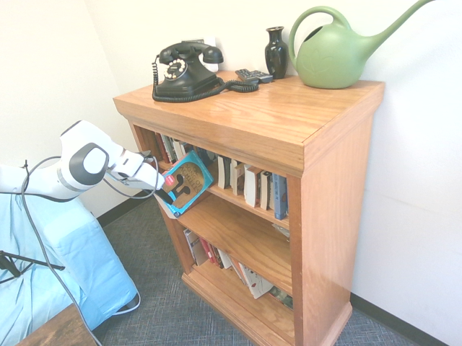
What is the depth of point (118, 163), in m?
0.748
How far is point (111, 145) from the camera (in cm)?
74.0
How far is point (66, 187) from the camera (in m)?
0.665
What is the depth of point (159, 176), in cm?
76.6
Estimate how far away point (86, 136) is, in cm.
69.1
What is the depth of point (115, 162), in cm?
74.3
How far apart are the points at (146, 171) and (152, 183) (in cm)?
3.6
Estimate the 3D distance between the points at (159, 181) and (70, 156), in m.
0.219
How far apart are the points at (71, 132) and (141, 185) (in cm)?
22.5
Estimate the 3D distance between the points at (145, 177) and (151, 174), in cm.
1.9
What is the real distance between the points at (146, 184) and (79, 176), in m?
0.180
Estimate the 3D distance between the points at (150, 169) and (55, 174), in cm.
21.6
